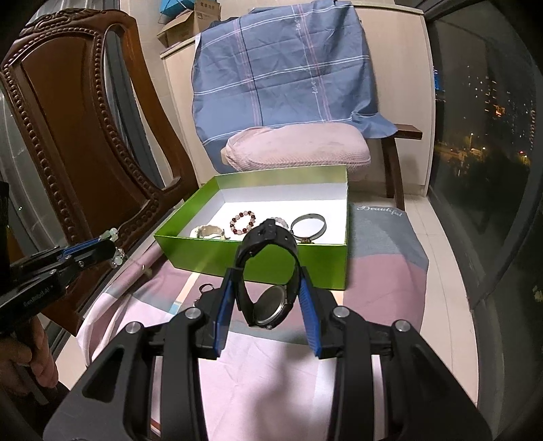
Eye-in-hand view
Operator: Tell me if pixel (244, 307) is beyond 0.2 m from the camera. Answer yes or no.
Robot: no
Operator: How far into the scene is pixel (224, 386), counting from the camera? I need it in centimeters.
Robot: 15.7 cm
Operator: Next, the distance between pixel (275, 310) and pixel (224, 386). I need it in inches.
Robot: 5.3 in
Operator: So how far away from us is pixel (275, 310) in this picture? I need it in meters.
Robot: 0.108 m
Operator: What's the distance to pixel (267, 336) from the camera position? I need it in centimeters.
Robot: 20.1 cm
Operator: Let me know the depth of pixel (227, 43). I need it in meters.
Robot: 0.791 m
